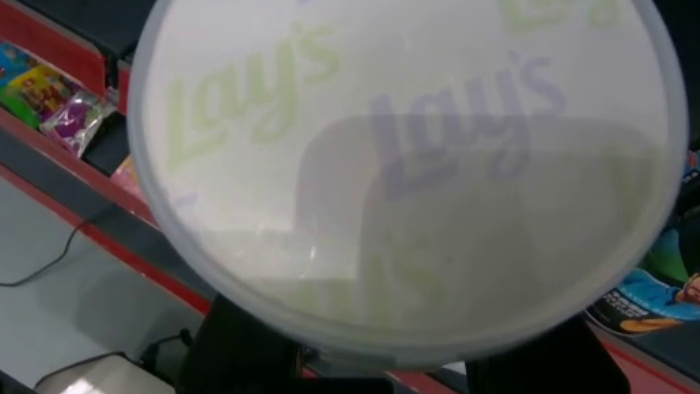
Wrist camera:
the surface at (116, 252) camera depth (inches) ... 46
distance to the surface at (697, 23) minus distance to the surface at (651, 368) (inches) ... 4
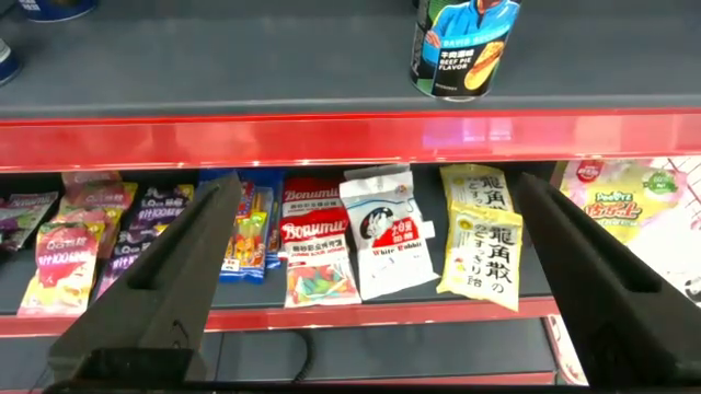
the surface at (478, 298) camera depth (inches) ... 24
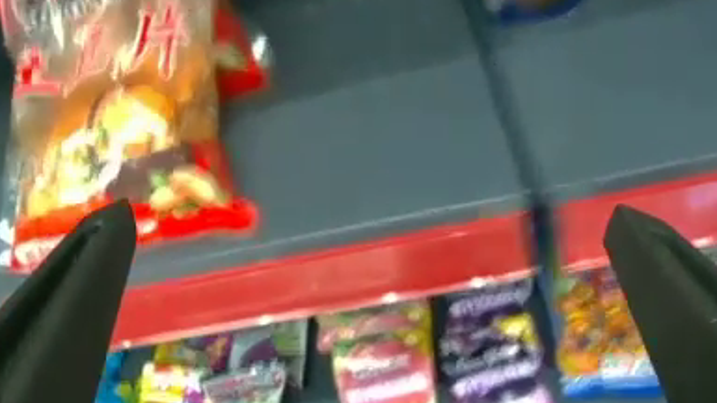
the surface at (321, 124) camera depth (inches) ... 17
